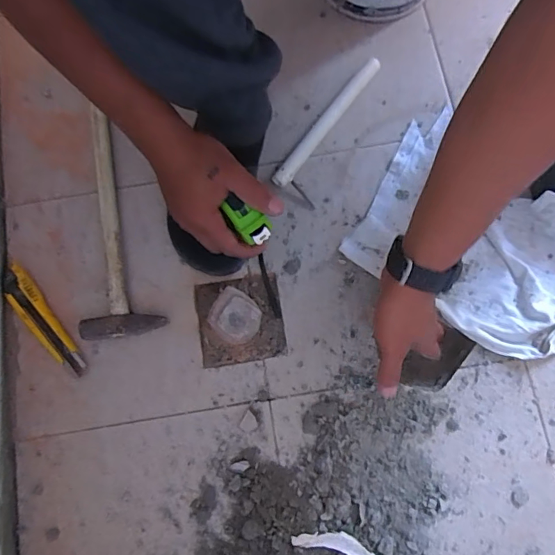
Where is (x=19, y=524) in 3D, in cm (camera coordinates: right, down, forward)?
(-29.4, 28.1, 50.6)

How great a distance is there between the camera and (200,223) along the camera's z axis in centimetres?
46.2

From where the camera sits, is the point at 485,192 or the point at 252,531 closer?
the point at 485,192

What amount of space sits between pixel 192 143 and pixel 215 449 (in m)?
0.332

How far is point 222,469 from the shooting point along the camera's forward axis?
20.03 inches

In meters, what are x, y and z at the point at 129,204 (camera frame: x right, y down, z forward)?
(-0.192, -0.093, 0.601)

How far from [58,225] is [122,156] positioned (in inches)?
4.83

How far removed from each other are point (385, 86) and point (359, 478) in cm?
50.5

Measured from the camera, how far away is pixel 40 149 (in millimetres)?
636

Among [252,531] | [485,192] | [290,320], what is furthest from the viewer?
[290,320]

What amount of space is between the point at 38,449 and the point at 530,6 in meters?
0.630

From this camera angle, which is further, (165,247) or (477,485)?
(165,247)

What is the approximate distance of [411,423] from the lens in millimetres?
511

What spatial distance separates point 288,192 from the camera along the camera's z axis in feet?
1.947

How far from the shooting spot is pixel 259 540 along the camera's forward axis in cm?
47.7

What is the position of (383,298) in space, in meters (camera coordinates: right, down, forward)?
(0.102, 0.020, 0.442)

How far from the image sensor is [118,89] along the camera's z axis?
1.354ft

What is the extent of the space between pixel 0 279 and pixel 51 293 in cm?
6.7

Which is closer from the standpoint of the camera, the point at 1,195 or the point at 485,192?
the point at 485,192

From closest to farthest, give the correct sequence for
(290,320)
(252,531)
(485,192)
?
(485,192) < (252,531) < (290,320)

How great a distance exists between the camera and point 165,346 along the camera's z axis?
0.550m

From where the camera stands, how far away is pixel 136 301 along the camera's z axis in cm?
56.3

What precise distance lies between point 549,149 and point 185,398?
1.407ft
